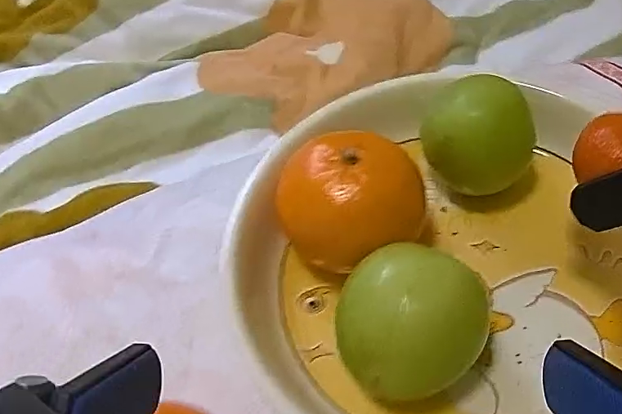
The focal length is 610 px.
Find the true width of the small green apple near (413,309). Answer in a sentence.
It measures about 5.1 centimetres.
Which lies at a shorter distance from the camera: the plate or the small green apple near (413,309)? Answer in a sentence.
The small green apple is closest.
